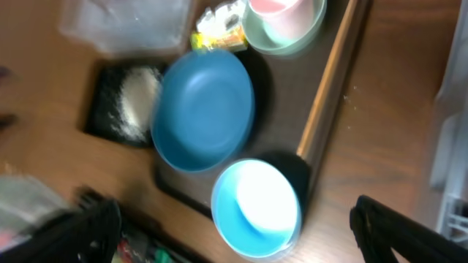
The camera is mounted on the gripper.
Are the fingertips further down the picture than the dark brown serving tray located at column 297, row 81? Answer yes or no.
Yes.
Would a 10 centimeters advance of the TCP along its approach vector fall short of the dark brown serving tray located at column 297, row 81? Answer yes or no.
yes
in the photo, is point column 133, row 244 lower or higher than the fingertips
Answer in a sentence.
In the photo, point column 133, row 244 appears lower than the fingertips.
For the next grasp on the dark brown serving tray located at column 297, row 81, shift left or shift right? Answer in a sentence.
For the dark brown serving tray located at column 297, row 81, it's right.
